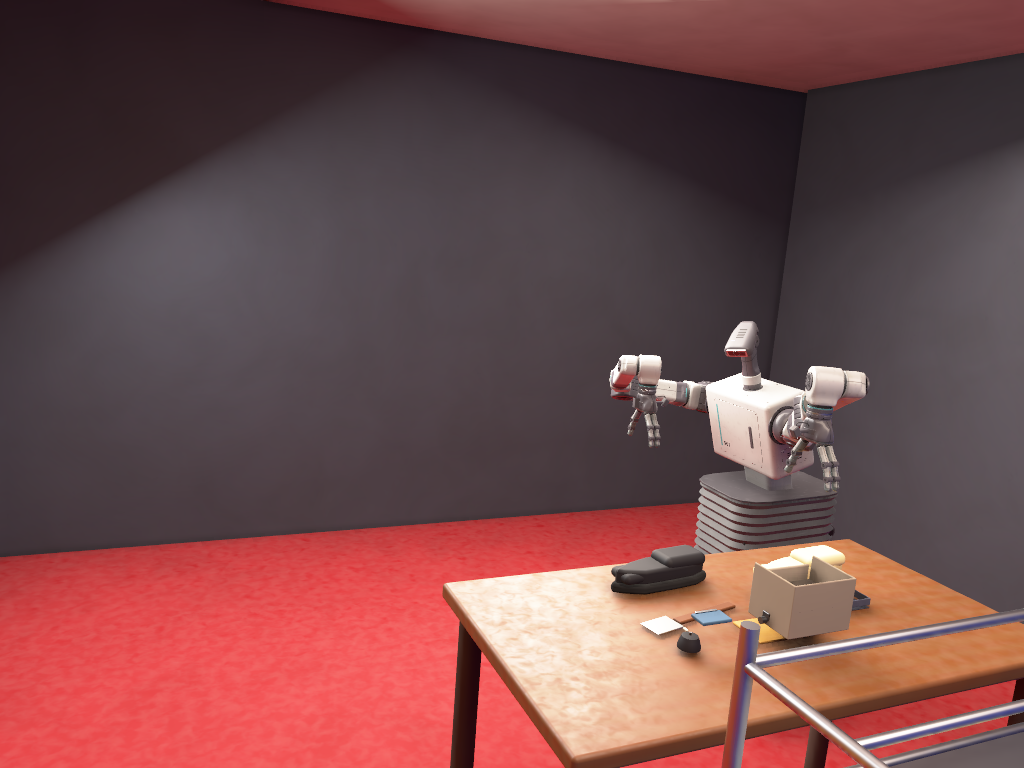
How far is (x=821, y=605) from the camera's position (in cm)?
173.5

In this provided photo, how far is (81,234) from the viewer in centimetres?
362.0

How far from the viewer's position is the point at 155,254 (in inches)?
147.69

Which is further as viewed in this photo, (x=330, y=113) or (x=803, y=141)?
(x=803, y=141)

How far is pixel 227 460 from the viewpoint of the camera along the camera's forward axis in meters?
4.064

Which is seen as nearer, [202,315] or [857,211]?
[202,315]

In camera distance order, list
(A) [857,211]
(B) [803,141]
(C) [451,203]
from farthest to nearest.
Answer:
(B) [803,141]
(A) [857,211]
(C) [451,203]

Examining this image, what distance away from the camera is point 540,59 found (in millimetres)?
4274

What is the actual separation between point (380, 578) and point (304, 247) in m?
1.637

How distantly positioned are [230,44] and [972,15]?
309.9cm

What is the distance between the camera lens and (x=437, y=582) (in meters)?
3.825

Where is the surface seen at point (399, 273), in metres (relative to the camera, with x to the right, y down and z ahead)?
(-0.579, -0.569, 4.211)

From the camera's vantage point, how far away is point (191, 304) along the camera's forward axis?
3854mm

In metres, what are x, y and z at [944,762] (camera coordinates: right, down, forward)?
(0.710, 0.621, 1.342)

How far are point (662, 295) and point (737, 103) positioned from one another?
3.930 ft

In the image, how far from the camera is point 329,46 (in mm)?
3862

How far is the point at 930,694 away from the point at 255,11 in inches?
145.36

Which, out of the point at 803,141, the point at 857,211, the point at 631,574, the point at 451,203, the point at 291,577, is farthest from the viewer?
the point at 803,141

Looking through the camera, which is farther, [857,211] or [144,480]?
[857,211]

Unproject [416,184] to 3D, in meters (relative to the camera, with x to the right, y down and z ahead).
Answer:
(-0.485, -1.013, 4.153)

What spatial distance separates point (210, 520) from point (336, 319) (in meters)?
1.185

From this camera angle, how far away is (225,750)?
2534mm

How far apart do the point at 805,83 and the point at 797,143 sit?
16.38 inches
